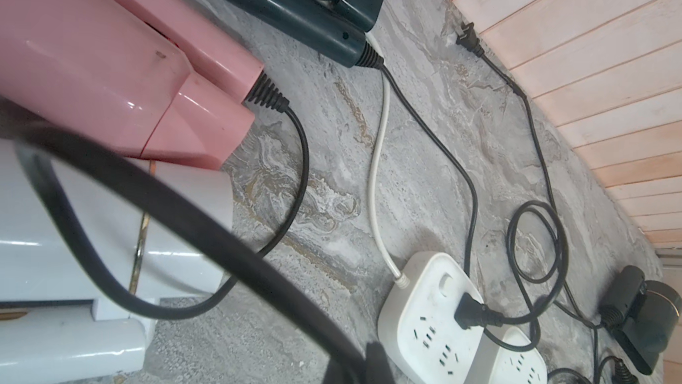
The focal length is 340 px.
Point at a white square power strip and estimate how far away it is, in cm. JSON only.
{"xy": [431, 348], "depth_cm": 28.1}
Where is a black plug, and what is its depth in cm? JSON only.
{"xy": [468, 40], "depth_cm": 40.0}
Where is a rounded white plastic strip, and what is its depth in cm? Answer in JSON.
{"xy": [401, 281], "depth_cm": 28.6}
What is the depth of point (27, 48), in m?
0.14
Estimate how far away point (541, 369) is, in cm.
36.6
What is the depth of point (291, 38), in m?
0.28
